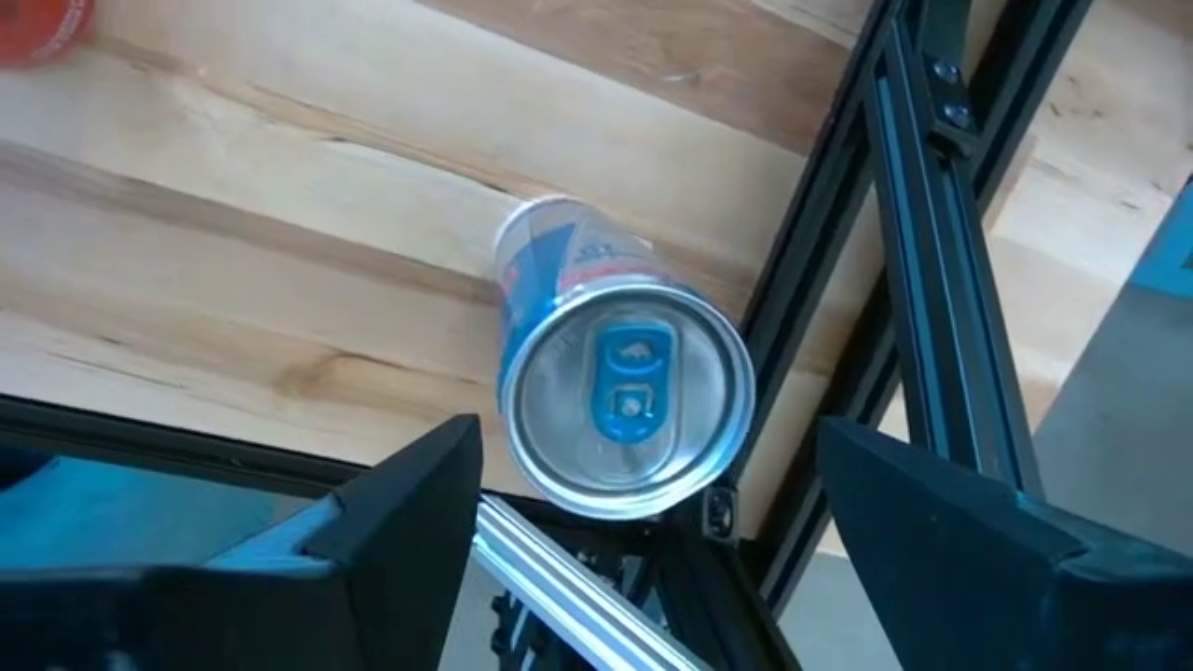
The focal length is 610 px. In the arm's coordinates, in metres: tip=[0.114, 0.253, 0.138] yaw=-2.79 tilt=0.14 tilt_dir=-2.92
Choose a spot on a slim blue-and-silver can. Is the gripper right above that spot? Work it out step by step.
Slim blue-and-silver can: at (627, 371)
Where the gripper would land: (647, 397)
Error right in the image ≈ -0.005 m
Error up in the image ≈ 0.006 m
Image right, in the arm's axes = (cos(yaw), sin(yaw)) = (cos(-2.79), sin(-2.79)) = (-0.939, -0.344)
Image up, in the arm's axes = (-sin(yaw), cos(yaw)) = (0.344, -0.939)
Move = error right × image right + error up × image up = -0.005 × (-0.939, -0.344) + 0.006 × (0.344, -0.939) = (0.007, -0.004) m
New position = tip + move = (0.114, 0.253) + (0.007, -0.004) = (0.121, 0.249) m
Length of the move = √(0.007² + (-0.004)²) = 0.008 m
Lined up (within 0.02 m)? 0.008 < 0.02, so yes
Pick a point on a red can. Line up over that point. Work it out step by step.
Red can: at (43, 36)
Where the gripper would land: (647, 397)
Error right in the image ≈ -0.174 m
Error up in the image ≈ 0.075 m
Image right, in the arm's axes = (cos(yaw), sin(yaw)) = (cos(-2.79), sin(-2.79)) = (-0.939, -0.344)
Image up, in the arm's axes = (-sin(yaw), cos(yaw)) = (0.344, -0.939)
Move = error right × image right + error up × image up = -0.174 × (-0.939, -0.344) + 0.075 × (0.344, -0.939) = (0.189, -0.011) m
New position = tip + move = (0.114, 0.253) + (0.189, -0.011) = (0.303, 0.242) m
Length of the move = √(0.189² + (-0.011)²) = 0.189 m
Already lined up (within 0.02 m)? 0.189 ≥ 0.02, so no
